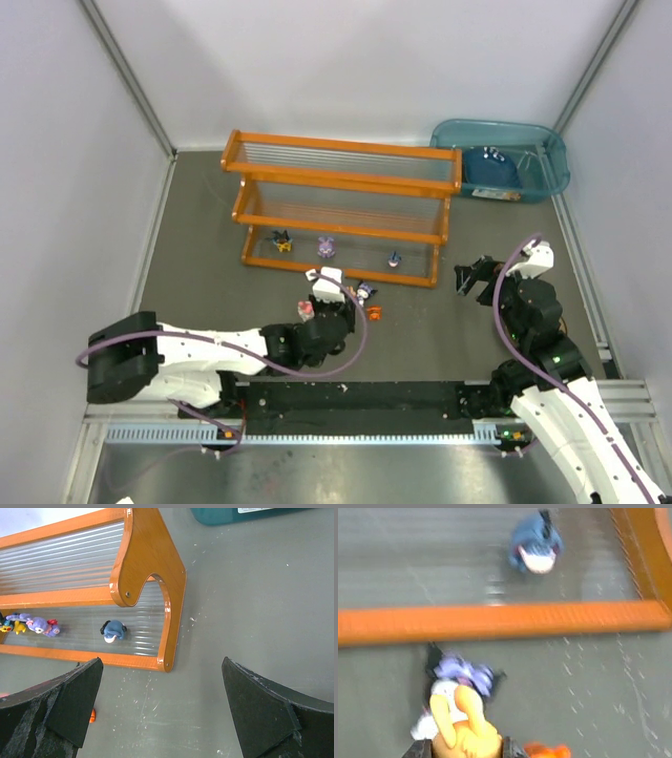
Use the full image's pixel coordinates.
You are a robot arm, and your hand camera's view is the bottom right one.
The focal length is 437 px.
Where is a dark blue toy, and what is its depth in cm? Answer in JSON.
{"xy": [535, 545], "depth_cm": 26.8}
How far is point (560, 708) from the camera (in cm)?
28.5
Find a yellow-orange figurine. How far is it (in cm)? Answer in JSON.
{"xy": [466, 748], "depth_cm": 13.0}
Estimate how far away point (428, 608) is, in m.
0.265
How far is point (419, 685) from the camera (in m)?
0.271
